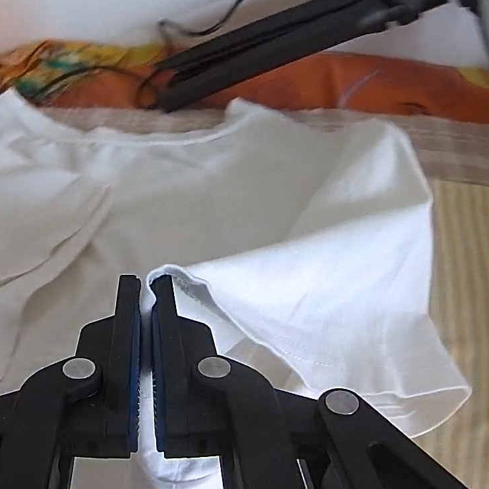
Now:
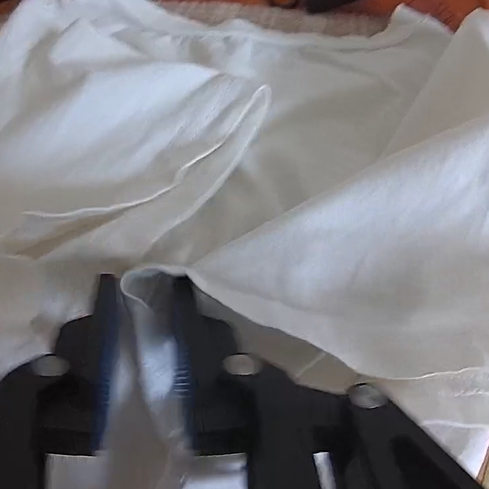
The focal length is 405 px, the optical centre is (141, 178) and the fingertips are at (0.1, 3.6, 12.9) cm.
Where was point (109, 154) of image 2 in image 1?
[3, 239]
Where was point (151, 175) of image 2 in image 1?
[31, 253]
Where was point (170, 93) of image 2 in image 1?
[44, 193]
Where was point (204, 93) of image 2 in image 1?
[67, 192]
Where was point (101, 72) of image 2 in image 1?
out of view
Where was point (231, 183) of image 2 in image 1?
[86, 258]
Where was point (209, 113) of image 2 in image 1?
[70, 207]
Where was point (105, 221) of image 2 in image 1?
[0, 286]
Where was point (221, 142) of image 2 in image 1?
[78, 228]
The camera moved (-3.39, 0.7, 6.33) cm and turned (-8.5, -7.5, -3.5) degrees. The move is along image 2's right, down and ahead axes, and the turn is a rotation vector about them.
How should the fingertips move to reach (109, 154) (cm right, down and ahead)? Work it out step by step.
In image 1: (3, 239)
Lens distortion: too large to triangulate
Estimated depth ≈ 14.9 cm
Right of the camera = (x - centre x) · depth / focal length = (109 - 141) · 14.9 / 405 = -1.2 cm
Down from the camera = (y - centre y) · depth / focal length = (154 - 178) · 14.9 / 405 = -0.9 cm
Offset = (right, down, depth) - fingertips = (-1.2, -0.9, 14.9) - (0.1, 3.6, 12.9) = (-1.3, -4.5, 2.0) cm
Between the fingers? no
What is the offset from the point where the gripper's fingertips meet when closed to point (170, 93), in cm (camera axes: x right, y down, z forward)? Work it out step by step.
In image 1: (44, 193)
Lens distortion: small
With the camera's turn undone = (44, 193) rotated by (8.5, 7.5, 3.5) degrees = (99, 129)
Parallax in x = 99 - 170 = -71 px
Pixels from centre = 99 - 141 = -42 px
Depth = (focal length · move right - pixels from centre · move ahead) / parallax = (405 · (-3.39) - (-42) · 6.33) / (-71) = (-1372.95 - (-265.86)) / (-71) = -1107.09 / (-71) = 15.6 cm
Right of the camera = (x - centre x) · depth / focal length = (170 - 141) · 15.6 / 405 = 1.1 cm
Down from the camera = (y - centre y) · depth / focal length = (93 - 178) · 15.6 / 405 = -3.3 cm
Offset = (right, down, depth) - fingertips = (1.1, -3.3, 15.6) - (0.1, 3.6, 12.9) = (1.0, -6.9, 2.7) cm
Between the fingers? no
